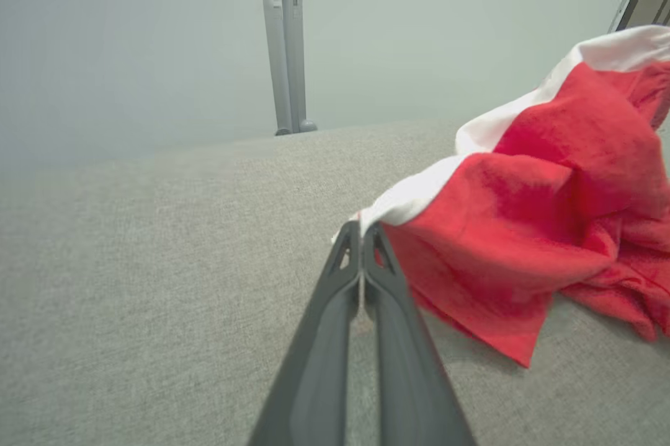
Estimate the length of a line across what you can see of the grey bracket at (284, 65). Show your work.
True span ≈ 6.7 cm
Edges: (270, 67), (303, 64)
Apparent span = √((303 - 270)² + (67 - 64)²) = 33 px
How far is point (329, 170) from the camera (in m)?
0.298
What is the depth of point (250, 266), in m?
0.201
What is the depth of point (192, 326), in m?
0.168
